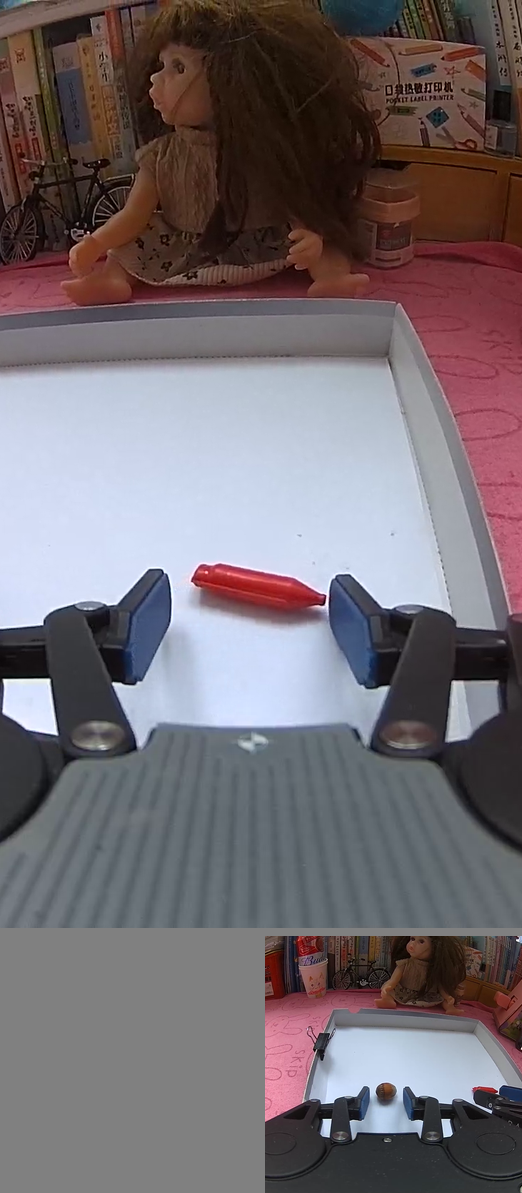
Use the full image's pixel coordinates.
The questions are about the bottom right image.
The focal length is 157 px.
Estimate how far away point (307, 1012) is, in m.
0.31
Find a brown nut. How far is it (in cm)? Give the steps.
Location: (386, 1091)
Edge pixels: (376, 1095), (396, 1088)
Size in the image = sqrt((396 - 376)**2 + (1095 - 1088)**2) = 21 px
Actual size ~ 2.3 cm
Depth = focal length * actual size / size in the image = 157 * 2.3 / 21 = 17.2 cm
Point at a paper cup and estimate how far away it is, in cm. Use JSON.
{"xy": [312, 972], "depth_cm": 31.3}
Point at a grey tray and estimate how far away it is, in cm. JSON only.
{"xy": [405, 1018], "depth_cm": 28.0}
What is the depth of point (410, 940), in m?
0.30
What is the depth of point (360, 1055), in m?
0.22
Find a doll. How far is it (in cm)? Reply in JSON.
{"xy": [426, 968], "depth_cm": 32.3}
